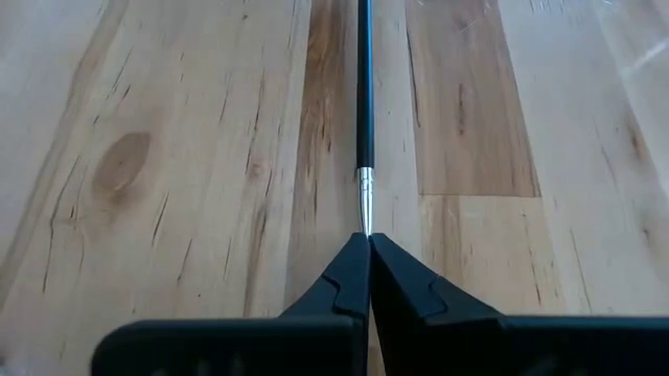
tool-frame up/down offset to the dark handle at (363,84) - 49 millimetres up
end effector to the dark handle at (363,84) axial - 19 millimetres
